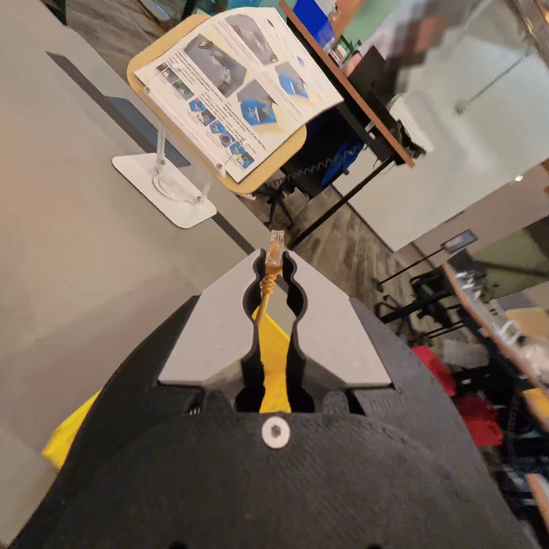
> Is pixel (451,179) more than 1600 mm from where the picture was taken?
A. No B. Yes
B
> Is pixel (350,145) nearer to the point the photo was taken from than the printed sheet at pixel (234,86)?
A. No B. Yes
A
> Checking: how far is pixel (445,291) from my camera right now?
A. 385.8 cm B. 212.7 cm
B
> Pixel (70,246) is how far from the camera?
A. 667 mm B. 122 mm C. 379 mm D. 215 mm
C
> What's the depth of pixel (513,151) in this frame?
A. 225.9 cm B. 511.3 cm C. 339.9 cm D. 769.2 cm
C
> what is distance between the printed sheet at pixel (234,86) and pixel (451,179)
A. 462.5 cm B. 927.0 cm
A
